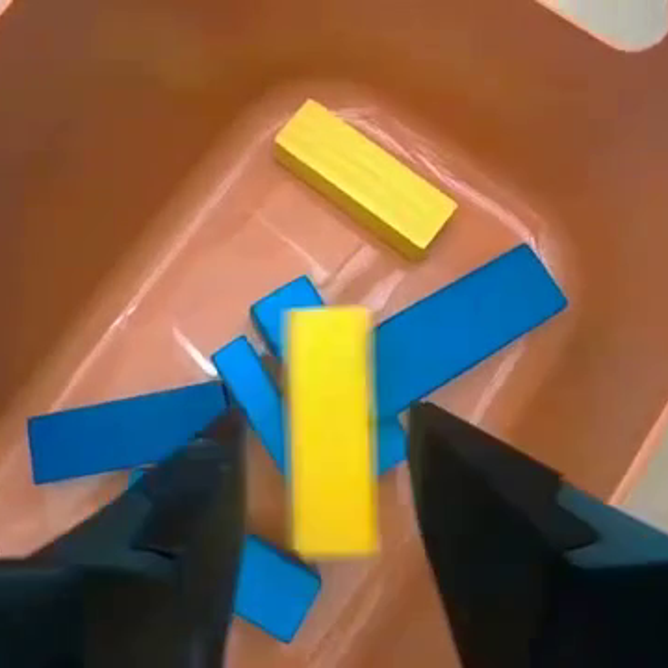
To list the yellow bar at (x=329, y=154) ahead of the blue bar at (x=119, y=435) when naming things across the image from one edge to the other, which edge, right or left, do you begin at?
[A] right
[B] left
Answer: [A] right
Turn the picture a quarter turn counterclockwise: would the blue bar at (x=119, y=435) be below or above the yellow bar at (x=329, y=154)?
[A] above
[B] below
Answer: [B] below
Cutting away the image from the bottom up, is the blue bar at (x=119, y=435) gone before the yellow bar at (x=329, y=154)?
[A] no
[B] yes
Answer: [B] yes
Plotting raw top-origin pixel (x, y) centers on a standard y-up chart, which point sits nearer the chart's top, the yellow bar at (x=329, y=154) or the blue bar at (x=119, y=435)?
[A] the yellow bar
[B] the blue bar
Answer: [B] the blue bar
